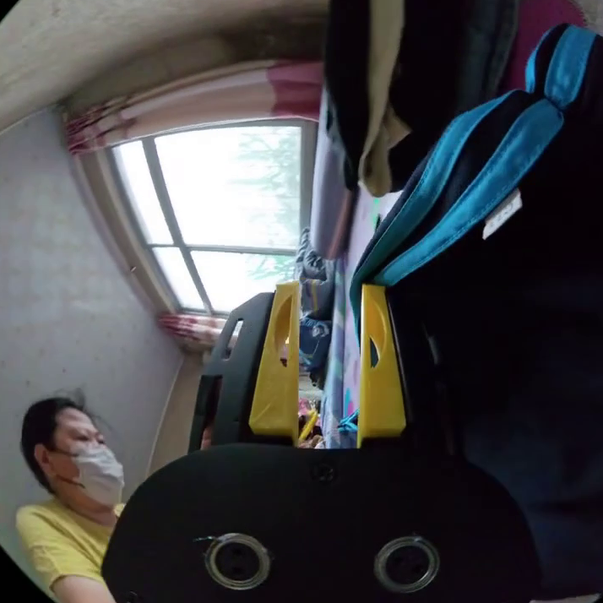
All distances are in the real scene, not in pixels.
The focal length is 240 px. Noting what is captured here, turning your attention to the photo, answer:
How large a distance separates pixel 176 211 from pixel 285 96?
1514mm

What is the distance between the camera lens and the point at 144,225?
84.17 inches

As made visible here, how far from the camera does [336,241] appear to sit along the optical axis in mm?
1416

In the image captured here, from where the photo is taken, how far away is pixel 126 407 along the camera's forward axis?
259.4 cm

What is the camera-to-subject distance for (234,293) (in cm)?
310.5

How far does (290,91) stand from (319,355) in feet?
5.433

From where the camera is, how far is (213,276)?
2816 millimetres

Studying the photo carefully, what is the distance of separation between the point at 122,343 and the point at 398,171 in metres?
3.508

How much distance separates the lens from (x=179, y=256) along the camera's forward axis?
8.269 ft

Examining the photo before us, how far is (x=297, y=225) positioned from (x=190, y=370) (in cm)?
335.6

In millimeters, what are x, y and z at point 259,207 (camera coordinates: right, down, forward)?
(-385, -832, 1995)

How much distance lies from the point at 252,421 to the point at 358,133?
8.95 inches

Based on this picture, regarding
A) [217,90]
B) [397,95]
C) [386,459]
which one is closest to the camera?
[386,459]

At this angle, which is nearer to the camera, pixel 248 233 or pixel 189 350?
pixel 248 233

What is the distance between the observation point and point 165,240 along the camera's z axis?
90.99 inches

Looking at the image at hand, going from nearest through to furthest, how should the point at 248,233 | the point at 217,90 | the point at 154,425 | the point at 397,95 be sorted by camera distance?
the point at 397,95 → the point at 217,90 → the point at 248,233 → the point at 154,425

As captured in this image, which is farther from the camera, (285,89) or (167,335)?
(167,335)

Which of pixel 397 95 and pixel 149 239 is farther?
pixel 149 239

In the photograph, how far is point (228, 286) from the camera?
2986 mm

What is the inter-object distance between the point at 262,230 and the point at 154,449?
3867 millimetres

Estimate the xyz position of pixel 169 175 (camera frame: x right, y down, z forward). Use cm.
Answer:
(-114.1, -103.6, 165.9)

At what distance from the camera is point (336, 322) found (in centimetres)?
138.2

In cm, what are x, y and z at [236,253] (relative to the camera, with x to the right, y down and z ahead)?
(-71.0, -51.1, 249.7)
